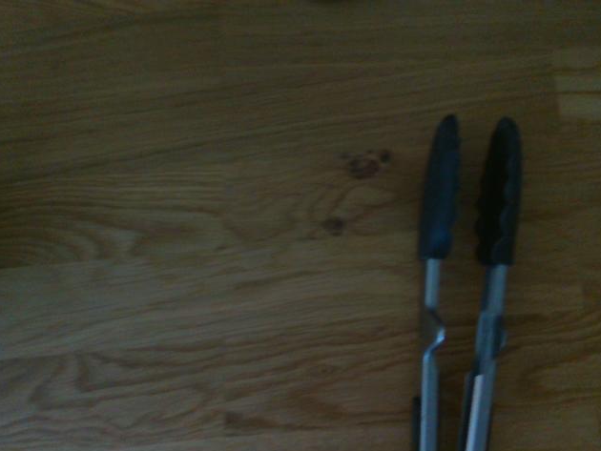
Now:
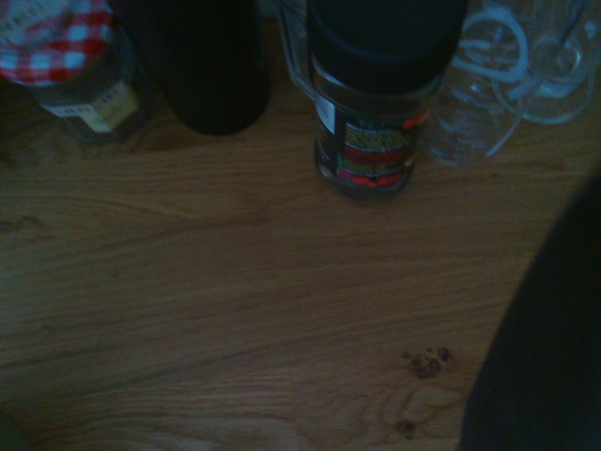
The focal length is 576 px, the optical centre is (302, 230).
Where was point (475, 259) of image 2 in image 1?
[428, 60]
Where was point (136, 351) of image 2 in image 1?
[67, 142]
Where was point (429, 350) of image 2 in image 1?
[370, 151]
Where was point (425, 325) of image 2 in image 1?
[367, 127]
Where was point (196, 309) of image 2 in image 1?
[129, 103]
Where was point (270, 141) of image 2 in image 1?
out of view
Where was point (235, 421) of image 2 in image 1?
[163, 214]
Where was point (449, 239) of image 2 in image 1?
[403, 39]
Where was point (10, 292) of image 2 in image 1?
out of view
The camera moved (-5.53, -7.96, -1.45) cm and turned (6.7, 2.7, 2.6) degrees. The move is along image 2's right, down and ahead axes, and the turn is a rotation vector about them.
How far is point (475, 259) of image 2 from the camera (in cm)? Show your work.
Match in image 1: (428, 60)
Lens distortion: small
With the camera's turn undone = (428, 60) rotated by (-6.7, -2.7, -2.6) degrees = (391, 128)
Disparity in y = 128 - 259 = -131 px
Pixels from centre = 128 - 230 = -102 px
Depth = (focal length · move down - pixels from centre · move ahead) / disparity = (576 · (-7.96) - (-102) · (-1.45)) / (-131) = (-4584.96 - 147.9) / (-131) = -4732.86 / (-131) = 36.1 cm
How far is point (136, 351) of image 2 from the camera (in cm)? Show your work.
Match in image 1: (67, 142)
Lens distortion: small
With the camera's turn undone = (67, 142) rotated by (-6.7, -2.7, -2.6) degrees = (35, 220)
Disparity in y = 220 - 351 = -131 px
Pixels from centre = 220 - 230 = -10 px
Depth = (focal length · move down - pixels from centre · move ahead) / disparity = (576 · (-7.96) - (-10) · (-1.45)) / (-131) = (-4584.96 - 14.5) / (-131) = -4599.46 / (-131) = 35.1 cm
